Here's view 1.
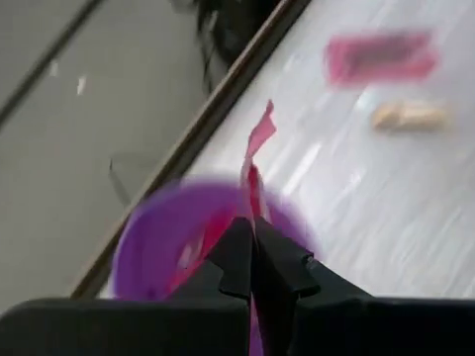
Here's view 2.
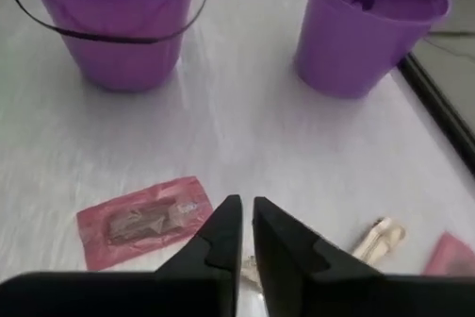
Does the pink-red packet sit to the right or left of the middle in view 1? right
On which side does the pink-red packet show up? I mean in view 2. left
